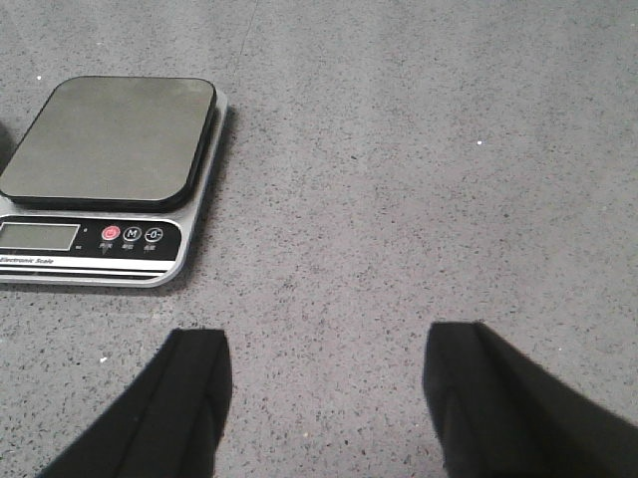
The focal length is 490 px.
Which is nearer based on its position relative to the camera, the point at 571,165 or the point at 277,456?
the point at 277,456

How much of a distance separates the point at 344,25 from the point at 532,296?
0.369 meters

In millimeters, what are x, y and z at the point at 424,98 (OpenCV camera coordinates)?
(101, -121, 461)

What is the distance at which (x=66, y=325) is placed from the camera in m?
0.313

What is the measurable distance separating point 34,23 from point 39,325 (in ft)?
1.344

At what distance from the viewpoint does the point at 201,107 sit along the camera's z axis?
39.6 cm

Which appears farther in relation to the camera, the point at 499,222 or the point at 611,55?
the point at 611,55

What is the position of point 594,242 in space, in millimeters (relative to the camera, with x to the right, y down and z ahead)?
(196, 11, 349)

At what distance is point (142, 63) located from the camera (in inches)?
19.91

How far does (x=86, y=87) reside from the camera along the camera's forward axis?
415mm

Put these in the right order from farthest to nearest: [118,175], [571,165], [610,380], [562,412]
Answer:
[571,165] → [118,175] → [610,380] → [562,412]

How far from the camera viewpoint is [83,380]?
0.290 m

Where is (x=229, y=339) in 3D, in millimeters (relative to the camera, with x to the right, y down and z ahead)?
(-54, 69, 305)

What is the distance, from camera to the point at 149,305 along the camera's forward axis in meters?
0.321

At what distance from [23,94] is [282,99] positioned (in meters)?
0.249

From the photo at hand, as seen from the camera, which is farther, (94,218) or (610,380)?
(94,218)

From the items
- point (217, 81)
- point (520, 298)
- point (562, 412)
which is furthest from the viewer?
point (217, 81)

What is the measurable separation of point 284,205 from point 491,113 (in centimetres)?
21.3

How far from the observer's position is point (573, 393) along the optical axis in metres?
0.079

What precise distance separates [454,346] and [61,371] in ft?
0.888

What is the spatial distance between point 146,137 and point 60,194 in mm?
74

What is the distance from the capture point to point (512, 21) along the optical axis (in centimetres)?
54.8

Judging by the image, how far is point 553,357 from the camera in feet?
0.968
